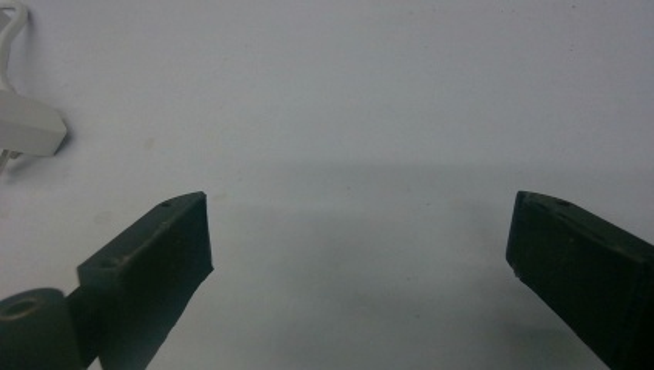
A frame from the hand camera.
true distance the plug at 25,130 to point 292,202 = 14.4 centimeters
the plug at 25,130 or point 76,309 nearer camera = point 76,309
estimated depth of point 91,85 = 21.2 centimeters
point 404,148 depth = 14.4 centimeters
